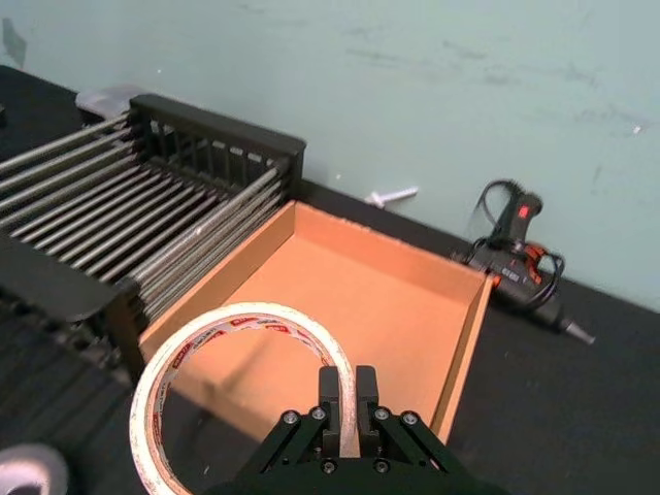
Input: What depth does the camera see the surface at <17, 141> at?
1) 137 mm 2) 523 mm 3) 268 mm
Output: 2
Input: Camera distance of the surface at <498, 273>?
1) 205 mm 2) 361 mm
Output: 2
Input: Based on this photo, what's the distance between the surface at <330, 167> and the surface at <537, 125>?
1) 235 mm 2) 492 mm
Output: 1
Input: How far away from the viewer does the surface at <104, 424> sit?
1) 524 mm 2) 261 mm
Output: 2
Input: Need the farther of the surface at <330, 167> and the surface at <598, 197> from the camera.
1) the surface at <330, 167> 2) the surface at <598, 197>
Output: 1
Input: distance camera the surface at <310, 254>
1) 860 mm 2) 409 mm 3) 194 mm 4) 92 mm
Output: 2
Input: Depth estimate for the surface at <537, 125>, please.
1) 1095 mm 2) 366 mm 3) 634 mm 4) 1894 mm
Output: 2
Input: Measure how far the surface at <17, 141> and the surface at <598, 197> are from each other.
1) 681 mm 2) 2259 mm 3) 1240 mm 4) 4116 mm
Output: 1
